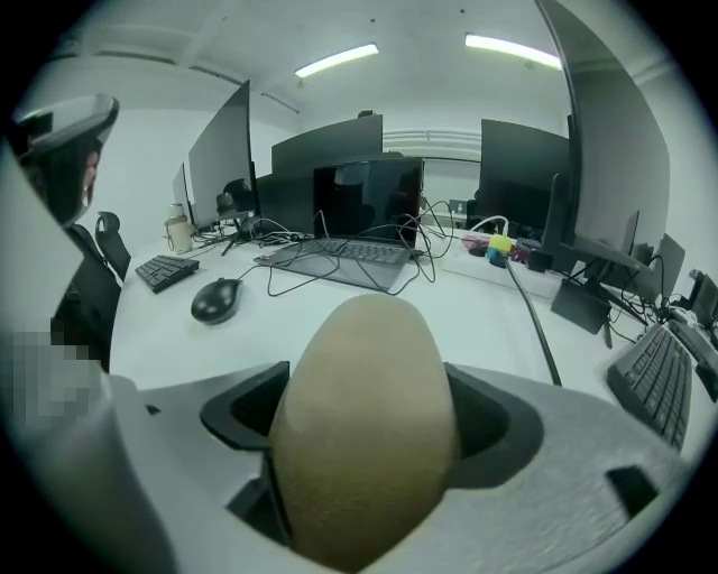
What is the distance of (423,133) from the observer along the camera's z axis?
2.14 meters

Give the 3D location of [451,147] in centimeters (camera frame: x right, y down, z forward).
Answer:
(154.8, -231.8, 220.8)

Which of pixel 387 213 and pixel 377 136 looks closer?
pixel 387 213

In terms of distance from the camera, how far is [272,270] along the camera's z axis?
0.31 metres

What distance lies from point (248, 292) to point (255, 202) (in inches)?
10.18

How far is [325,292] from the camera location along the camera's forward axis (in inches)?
9.33

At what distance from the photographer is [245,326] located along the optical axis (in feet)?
0.56

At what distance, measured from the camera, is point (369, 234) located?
444 mm

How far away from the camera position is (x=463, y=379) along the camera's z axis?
0.07m

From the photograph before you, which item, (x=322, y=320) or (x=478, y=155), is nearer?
(x=322, y=320)

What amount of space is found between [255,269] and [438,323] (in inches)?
13.70

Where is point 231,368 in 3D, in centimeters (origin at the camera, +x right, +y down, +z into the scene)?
(-11.7, 7.8, 12.2)

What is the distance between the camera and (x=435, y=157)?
8.480 feet

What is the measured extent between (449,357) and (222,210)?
66.1 cm

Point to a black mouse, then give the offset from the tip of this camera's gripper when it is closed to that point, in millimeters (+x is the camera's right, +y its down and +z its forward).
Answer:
(215, 299), offset (-176, -32, 68)

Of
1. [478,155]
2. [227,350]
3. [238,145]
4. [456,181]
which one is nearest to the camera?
[227,350]

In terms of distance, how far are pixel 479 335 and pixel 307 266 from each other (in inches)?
11.34

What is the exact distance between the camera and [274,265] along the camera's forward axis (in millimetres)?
323
